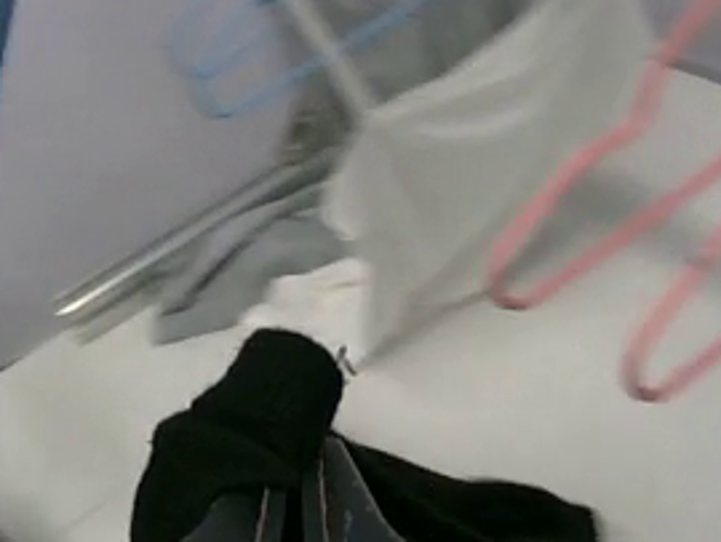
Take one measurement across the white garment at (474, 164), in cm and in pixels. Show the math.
Actual size: about 23.4 cm
Edge pixels: (354, 251), (651, 38)
Size in the image = sqrt((651 - 354)^2 + (251 - 38)^2) = 365 px
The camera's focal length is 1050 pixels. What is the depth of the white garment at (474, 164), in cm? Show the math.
Distance from the camera = focal length * actual size / size in the image = 1050 * 23.4 / 365 = 67.3 cm
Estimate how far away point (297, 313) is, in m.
0.807
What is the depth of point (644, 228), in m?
0.787
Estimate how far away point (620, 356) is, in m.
0.707
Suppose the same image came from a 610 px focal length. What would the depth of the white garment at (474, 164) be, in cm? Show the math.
Distance from the camera = focal length * actual size / size in the image = 610 * 23.4 / 365 = 39.1 cm
